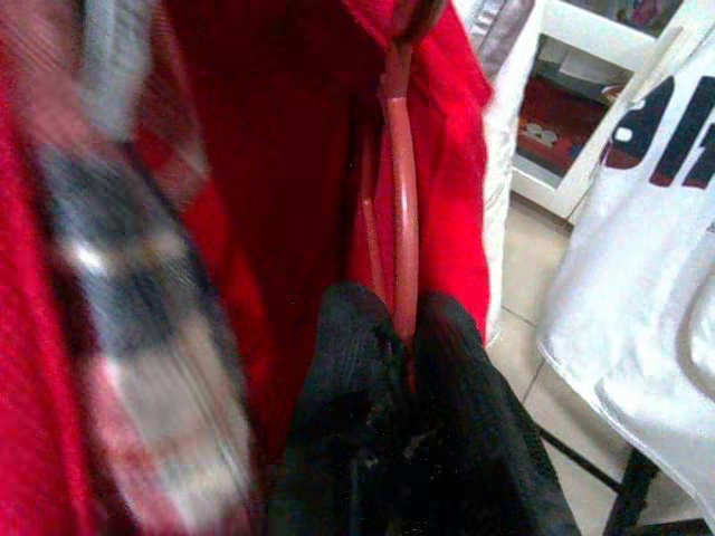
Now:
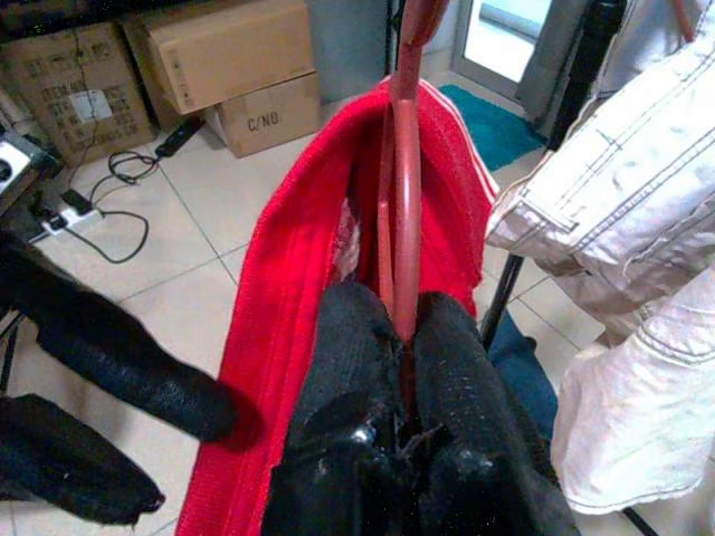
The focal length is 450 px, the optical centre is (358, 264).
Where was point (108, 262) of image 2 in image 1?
out of view
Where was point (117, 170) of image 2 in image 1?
out of view
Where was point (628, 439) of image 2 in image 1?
hidden
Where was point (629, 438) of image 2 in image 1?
hidden
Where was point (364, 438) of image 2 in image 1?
moved
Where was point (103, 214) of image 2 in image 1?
out of view
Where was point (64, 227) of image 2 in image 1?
out of view
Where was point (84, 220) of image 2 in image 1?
out of view
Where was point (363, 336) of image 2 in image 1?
on the gripper
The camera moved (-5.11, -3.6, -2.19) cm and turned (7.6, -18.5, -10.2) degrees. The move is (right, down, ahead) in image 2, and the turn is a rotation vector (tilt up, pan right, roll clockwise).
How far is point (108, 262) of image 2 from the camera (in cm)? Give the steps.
Same point in image 1: out of view, so can't triangulate
Depth ≈ 120.1 cm
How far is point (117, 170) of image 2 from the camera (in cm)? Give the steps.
Same point in image 1: out of view, so can't triangulate
Depth ≈ 147.2 cm
